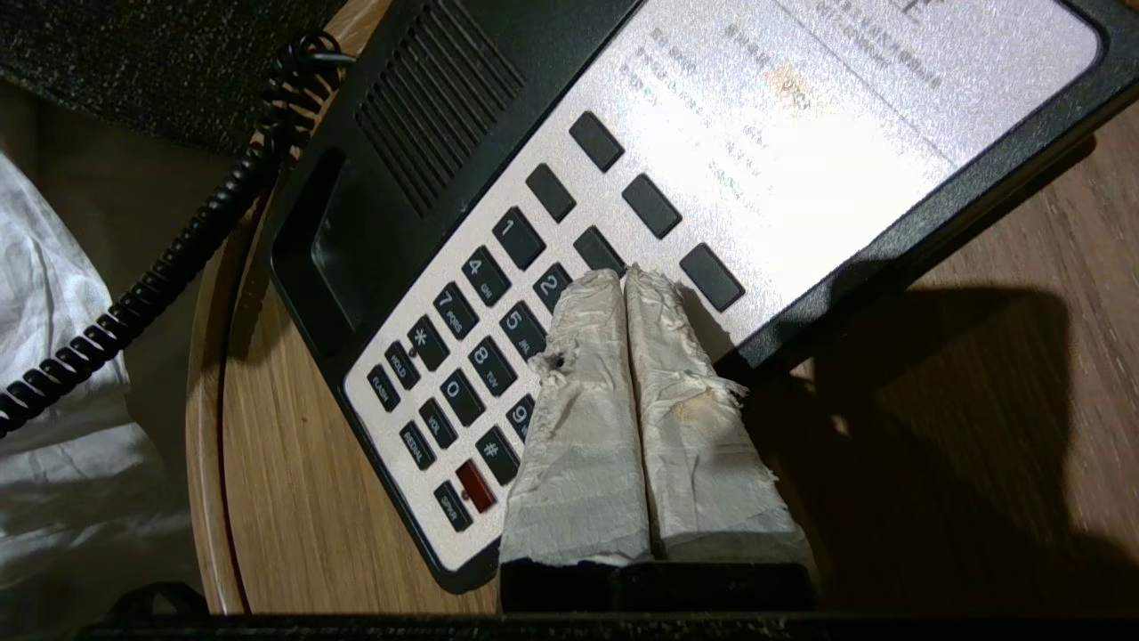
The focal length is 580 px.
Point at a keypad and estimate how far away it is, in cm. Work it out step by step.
Location: (484, 274)
Edge pixels: (471, 256), (500, 297)
Apparent span = sqrt((500 - 471)^2 + (297 - 256)^2) = 50 px
Physical span ≈ 1.5 cm
Depth = focal length * physical span / apparent span = 580 * 1.5 / 50 = 17.4 cm
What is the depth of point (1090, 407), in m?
0.133
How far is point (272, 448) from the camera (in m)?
0.268
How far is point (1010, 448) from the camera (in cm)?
14.1
